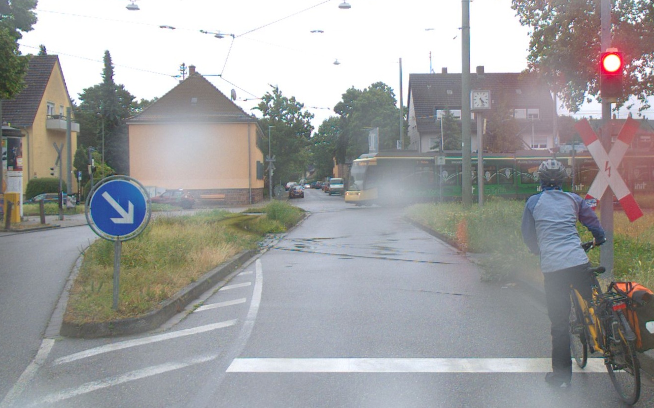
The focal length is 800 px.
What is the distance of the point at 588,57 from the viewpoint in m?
34.6

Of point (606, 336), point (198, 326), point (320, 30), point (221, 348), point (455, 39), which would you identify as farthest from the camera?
point (455, 39)

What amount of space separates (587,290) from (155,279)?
667 cm

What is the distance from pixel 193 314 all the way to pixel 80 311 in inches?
45.9

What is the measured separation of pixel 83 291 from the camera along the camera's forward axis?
1071 centimetres

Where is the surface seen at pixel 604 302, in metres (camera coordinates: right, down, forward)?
(2.04, 0.70, 5.74)

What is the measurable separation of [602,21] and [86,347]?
96.4 ft

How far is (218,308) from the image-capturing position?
9.39m

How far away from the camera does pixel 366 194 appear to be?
48.4m

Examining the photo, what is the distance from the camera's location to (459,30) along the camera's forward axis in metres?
25.7

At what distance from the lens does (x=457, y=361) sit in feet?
22.4

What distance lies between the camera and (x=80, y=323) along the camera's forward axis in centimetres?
856

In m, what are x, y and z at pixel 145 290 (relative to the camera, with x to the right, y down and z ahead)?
(-2.31, 1.05, 10.41)

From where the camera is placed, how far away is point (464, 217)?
902 inches

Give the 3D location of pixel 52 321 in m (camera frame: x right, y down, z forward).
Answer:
(-2.87, 1.18, 8.65)

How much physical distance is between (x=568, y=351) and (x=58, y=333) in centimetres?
530

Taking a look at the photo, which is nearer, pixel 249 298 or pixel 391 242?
pixel 249 298

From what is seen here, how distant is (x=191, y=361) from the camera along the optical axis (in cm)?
875

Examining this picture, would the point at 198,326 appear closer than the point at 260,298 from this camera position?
Yes

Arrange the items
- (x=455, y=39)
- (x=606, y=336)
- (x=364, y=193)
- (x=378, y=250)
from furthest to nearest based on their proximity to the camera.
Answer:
(x=364, y=193), (x=455, y=39), (x=378, y=250), (x=606, y=336)

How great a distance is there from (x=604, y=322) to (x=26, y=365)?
228 inches

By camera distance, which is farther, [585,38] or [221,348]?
[585,38]

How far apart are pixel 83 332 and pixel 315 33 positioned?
16.9 m
